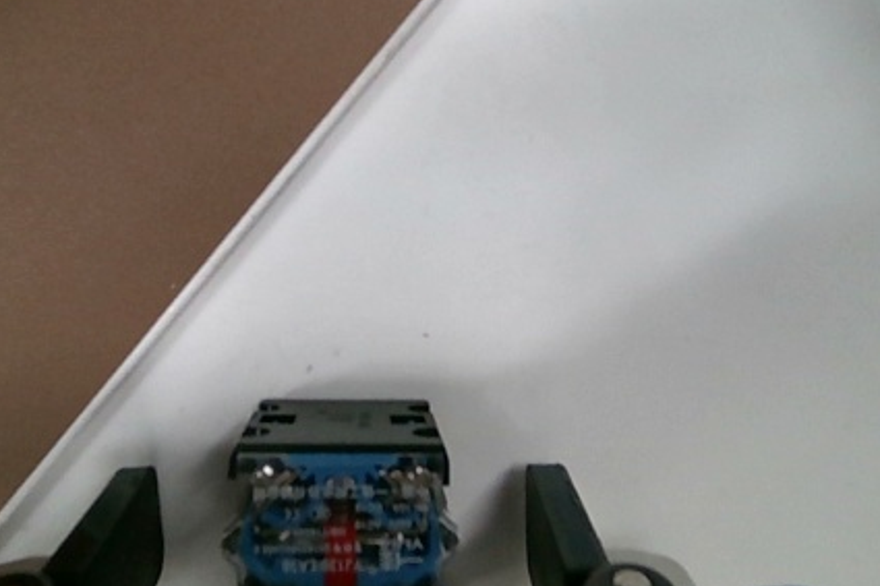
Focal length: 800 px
Operator: How far to the side of the end effector does the relay @ (342, 533) lie, in cm? Use signs: + is right.
Robot: 0.2
